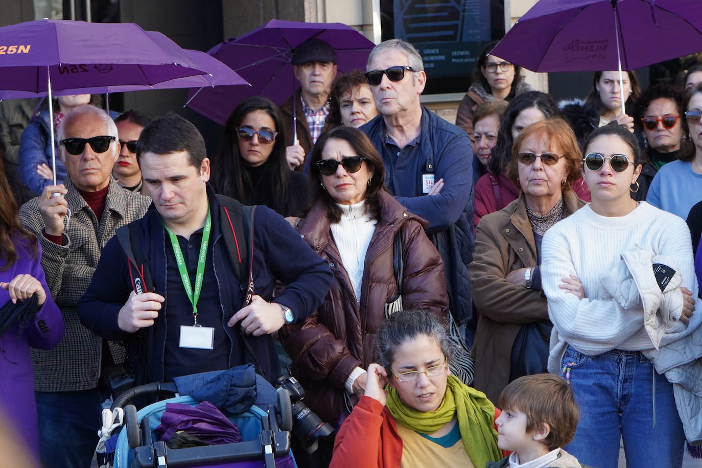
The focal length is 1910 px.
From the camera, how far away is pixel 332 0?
1623 cm

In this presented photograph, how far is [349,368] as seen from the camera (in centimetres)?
854

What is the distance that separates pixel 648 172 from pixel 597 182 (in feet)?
11.3

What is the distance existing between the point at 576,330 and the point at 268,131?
355cm

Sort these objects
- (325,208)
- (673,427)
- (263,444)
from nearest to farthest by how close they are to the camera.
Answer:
(263,444) → (673,427) → (325,208)

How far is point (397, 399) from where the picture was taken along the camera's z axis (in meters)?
7.41

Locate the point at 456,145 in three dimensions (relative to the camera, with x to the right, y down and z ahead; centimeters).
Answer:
(57, -48, 1034)

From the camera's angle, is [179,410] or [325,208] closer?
[179,410]

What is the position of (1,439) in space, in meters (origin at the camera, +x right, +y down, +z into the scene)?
(-1.33, 0.78, 7.24)

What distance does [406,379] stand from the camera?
725cm

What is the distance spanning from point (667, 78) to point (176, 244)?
997 cm

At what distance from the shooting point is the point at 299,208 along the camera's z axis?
35.0 ft

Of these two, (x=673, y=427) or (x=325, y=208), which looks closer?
(x=673, y=427)

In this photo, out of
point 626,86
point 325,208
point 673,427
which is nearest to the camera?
point 673,427

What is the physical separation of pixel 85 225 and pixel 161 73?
134 cm

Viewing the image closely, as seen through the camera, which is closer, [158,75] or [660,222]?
[660,222]

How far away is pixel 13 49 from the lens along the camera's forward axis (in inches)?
326

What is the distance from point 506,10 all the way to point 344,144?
24.4 feet

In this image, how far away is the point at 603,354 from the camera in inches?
309

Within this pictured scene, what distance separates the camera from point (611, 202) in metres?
8.13

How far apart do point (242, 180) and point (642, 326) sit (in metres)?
3.71

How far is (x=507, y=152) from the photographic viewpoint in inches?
426

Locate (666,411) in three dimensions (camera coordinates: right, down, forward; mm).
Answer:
(1272, 716, 7707)
